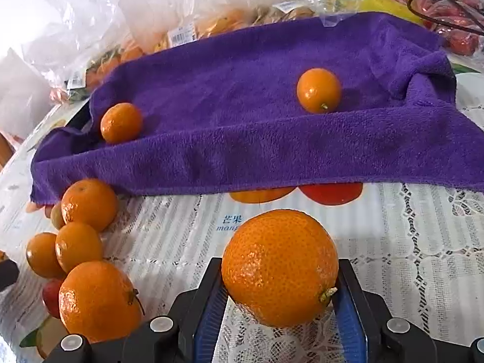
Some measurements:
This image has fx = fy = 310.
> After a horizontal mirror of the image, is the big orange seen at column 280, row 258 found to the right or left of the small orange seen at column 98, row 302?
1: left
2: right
1
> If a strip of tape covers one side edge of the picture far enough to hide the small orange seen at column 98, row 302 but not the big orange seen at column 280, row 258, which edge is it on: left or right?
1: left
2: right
1
